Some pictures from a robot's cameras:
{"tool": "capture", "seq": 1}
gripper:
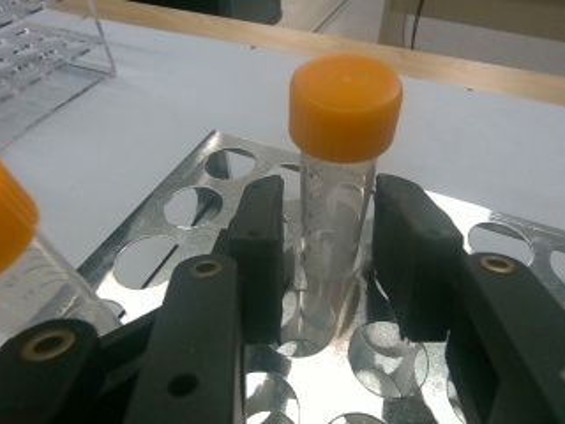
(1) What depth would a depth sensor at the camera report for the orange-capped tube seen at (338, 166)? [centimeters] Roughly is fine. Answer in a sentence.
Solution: The z-distance from the camera to the orange-capped tube seen at (338, 166) is 7 centimetres.
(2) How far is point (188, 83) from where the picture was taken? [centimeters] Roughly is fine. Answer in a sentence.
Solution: Along the camera's viewing axis, point (188, 83) is 32 centimetres out.
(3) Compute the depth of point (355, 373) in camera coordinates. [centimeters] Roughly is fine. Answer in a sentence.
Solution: The image puts point (355, 373) at a depth of 9 centimetres.
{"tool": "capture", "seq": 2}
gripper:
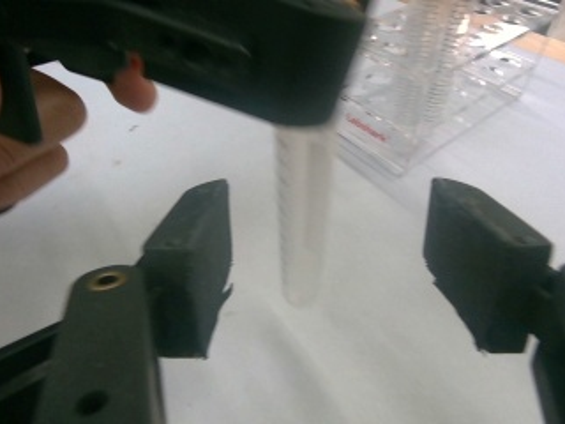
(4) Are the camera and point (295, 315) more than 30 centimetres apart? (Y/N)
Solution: N
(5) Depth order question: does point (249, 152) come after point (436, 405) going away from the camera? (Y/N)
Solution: Y
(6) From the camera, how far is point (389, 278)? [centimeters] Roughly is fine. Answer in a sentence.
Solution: From the lens, point (389, 278) is about 20 centimetres away.
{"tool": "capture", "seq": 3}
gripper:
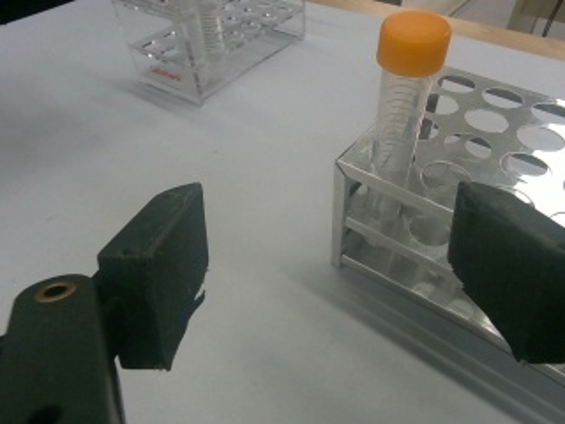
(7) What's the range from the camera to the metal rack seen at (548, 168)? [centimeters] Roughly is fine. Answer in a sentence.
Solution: Seen from the camera, the metal rack seen at (548, 168) lies at a depth of 14 centimetres.
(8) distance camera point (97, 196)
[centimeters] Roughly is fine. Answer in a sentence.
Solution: Measured from the camera, point (97, 196) is 25 centimetres away.
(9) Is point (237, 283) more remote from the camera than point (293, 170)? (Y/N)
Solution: N
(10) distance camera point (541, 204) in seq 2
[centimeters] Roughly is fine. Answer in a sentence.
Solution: The scene depth at point (541, 204) in seq 2 is 23 centimetres.
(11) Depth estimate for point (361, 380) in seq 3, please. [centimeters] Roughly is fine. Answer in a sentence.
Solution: The camera's distance to point (361, 380) in seq 3 comes out to 17 centimetres.
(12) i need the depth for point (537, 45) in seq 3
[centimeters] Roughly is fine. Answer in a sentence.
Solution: Judging by eye, point (537, 45) in seq 3 is 41 centimetres from the camera.
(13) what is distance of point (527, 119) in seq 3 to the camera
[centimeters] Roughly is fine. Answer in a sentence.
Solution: The camera is separated from point (527, 119) in seq 3 by 17 centimetres.
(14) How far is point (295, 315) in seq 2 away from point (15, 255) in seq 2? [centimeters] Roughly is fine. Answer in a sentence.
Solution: The direct distance between point (295, 315) in seq 2 and point (15, 255) in seq 2 works out to 16 centimetres.
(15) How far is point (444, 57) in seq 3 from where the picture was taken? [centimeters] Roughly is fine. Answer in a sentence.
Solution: The z-distance from the camera to point (444, 57) in seq 3 is 11 centimetres.
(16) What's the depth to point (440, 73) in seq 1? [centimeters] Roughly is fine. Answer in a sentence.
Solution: The z-distance from the camera to point (440, 73) in seq 1 is 37 centimetres.
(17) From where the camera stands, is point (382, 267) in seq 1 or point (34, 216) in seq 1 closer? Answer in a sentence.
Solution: Comparing point (382, 267) in seq 1 and point (34, 216) in seq 1, the smaller distance from the camera belongs to point (34, 216) in seq 1.
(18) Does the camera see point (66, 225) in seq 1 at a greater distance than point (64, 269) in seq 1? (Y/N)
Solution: Y
